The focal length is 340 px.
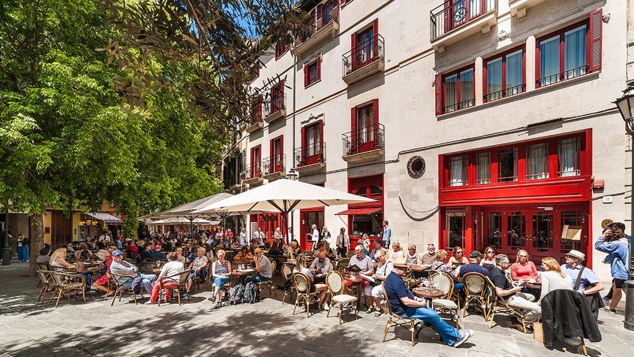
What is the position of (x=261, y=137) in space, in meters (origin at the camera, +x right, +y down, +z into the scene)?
(-4.17, -3.10, 25.84)

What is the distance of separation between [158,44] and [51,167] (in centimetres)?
968

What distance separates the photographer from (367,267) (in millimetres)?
8391

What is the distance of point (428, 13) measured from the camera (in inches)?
552

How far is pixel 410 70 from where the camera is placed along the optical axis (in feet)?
48.1

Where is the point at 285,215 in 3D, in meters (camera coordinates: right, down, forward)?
(-0.93, 1.07, 9.99)

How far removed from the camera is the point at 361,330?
646 cm

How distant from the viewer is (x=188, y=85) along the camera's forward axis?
12.8ft

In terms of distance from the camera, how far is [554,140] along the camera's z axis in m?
10.6

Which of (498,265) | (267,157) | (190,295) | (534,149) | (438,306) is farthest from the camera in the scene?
(267,157)

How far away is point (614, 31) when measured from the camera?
9352mm

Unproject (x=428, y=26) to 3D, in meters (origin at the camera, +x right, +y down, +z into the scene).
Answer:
(4.55, -6.20, 14.05)

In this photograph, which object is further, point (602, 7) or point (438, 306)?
point (602, 7)

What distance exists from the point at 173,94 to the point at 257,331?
12.1 metres

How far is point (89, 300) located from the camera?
8.87 meters

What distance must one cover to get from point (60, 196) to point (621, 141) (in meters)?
16.1

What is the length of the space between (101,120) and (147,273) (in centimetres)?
483

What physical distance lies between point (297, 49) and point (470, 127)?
39.8 ft

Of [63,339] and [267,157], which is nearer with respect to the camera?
[63,339]

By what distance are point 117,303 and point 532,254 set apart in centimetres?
1218

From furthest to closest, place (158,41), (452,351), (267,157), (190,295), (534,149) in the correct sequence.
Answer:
(267,157) > (534,149) > (190,295) > (452,351) > (158,41)

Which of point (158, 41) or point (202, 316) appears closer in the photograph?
point (158, 41)

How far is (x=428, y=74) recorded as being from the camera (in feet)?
45.9
